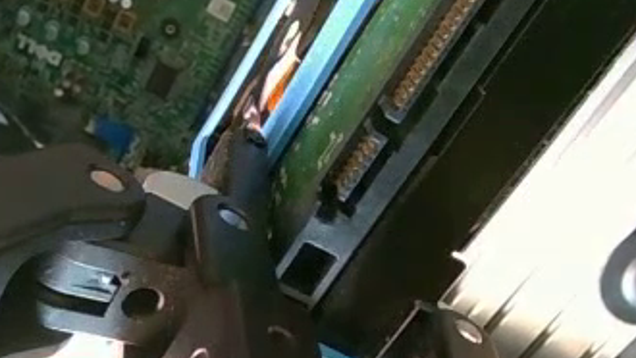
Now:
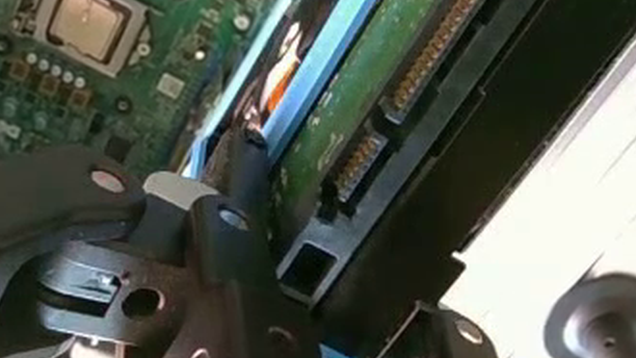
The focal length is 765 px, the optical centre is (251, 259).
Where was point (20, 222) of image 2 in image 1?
on the gripper
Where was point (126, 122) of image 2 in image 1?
[172, 47]
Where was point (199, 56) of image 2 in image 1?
out of view
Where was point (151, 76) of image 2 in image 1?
out of view
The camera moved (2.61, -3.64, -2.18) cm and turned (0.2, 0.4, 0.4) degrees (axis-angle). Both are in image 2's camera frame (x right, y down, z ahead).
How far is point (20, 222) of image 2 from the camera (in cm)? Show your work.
In image 1: it moves with the camera, so can't triangulate
Estimated depth ≈ 9.4 cm
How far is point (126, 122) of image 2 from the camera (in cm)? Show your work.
In image 1: (172, 47)
Lens distortion: small
Without the rotation = (172, 47) rotated by (-0.2, -0.4, -0.4) degrees = (165, 50)
Parallax in y = 50 - 122 = -72 px
Pixels from centre = 50 - 259 = -209 px
Depth = (focal length · move down - pixels from centre · move ahead) / parallax = (765 · (-3.64) - (-209) · (-2.18)) / (-72) = (-2784.6 - 455.62) / (-72) = -3240.22 / (-72) = 45.0 cm
